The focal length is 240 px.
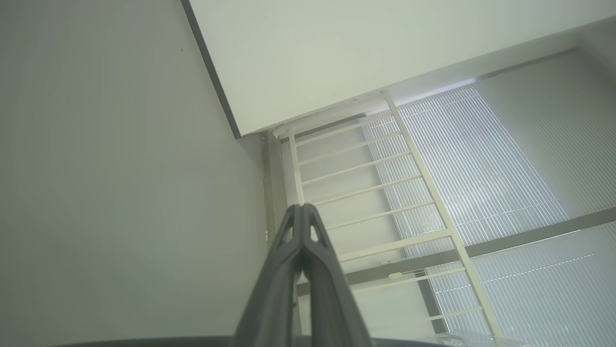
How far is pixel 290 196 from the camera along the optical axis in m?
1.631

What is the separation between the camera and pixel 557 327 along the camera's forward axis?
103.3 centimetres

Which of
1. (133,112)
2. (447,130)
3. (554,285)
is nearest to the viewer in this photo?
(133,112)

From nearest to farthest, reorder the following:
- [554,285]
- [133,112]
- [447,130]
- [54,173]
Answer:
[54,173] < [133,112] < [554,285] < [447,130]

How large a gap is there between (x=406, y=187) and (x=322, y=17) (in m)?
1.045

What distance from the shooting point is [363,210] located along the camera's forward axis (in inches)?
54.54

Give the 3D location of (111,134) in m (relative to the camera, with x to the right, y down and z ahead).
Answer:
(-0.567, -0.148, 0.649)

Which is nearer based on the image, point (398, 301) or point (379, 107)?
point (398, 301)

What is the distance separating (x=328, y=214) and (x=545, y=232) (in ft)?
3.808

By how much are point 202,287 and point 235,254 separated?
257 mm

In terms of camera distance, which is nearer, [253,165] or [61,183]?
[61,183]

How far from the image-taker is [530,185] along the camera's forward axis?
50.99 inches

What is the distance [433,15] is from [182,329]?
168.9 cm

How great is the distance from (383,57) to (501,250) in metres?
1.216

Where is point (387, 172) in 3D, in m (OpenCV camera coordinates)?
(0.491, -0.085, 1.467)

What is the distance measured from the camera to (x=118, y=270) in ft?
1.849

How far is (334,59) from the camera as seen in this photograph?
1.265 metres

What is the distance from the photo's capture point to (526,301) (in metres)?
1.115

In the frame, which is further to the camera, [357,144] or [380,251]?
[357,144]

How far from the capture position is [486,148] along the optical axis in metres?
1.436

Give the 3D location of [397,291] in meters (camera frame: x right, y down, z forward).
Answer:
(0.465, 0.555, 1.225)

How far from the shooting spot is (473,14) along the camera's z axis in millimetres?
1116

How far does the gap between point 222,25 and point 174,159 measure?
83.8 centimetres
